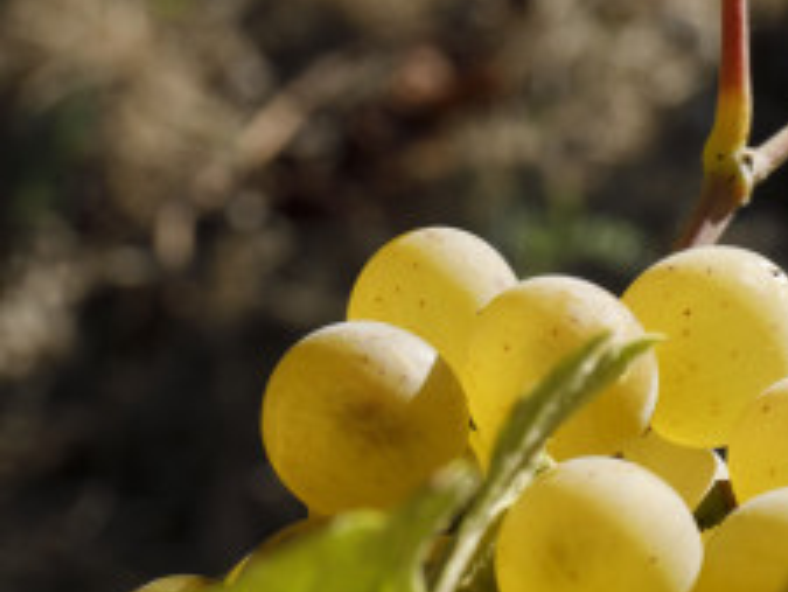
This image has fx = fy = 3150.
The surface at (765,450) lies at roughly 22.6 cm from the camera.
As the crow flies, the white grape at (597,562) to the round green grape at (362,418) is 2.4 cm.
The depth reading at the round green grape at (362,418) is 22.2 cm.
